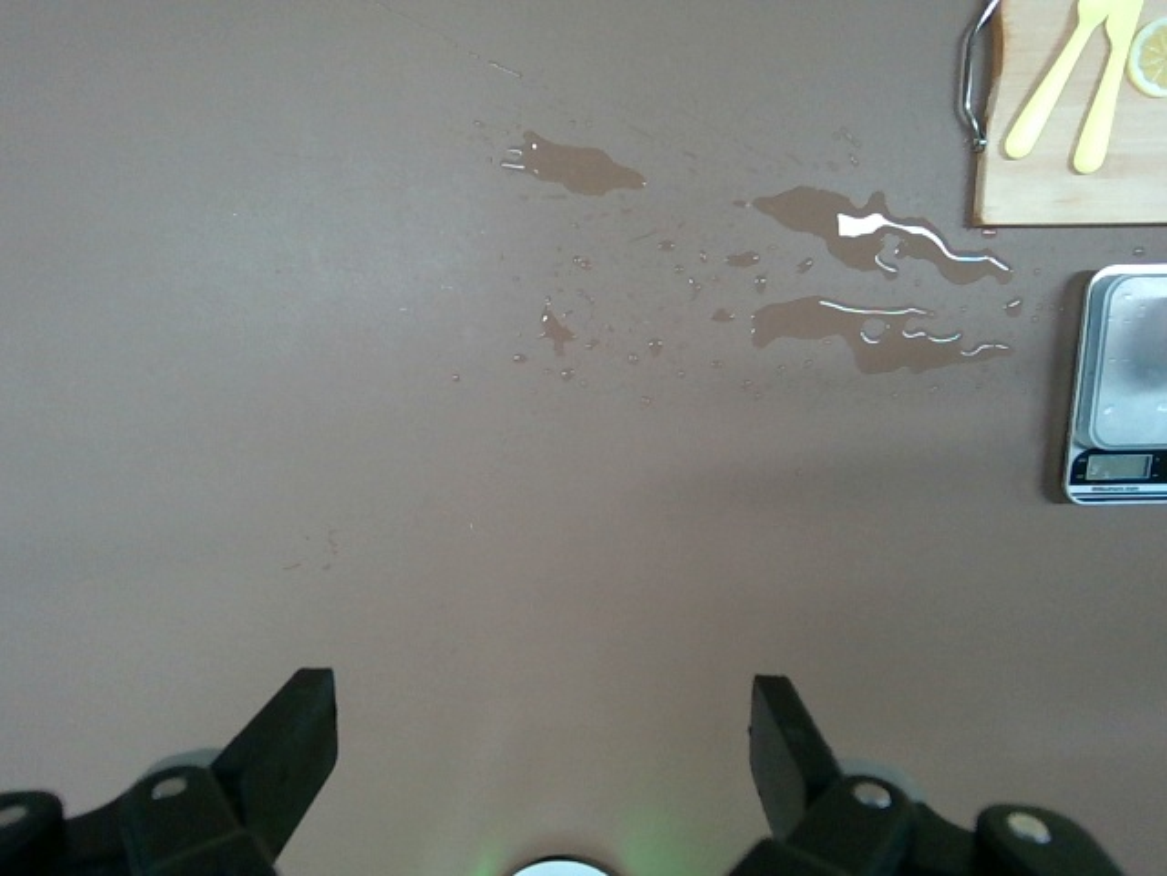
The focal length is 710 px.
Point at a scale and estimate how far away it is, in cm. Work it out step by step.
Location: (1116, 448)
Edge pixels: (1115, 267), (1115, 502)
Span in the image = 502 − 267 = 235 px
Real span ≈ 20.1 cm
Depth = focal length × real span / span in the image = 710 × 20.1 / 235 = 60.7 cm
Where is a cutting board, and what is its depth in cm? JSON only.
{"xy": [1034, 190], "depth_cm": 56.5}
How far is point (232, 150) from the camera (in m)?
0.571
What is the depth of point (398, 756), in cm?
68.3
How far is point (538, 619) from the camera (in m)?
0.655
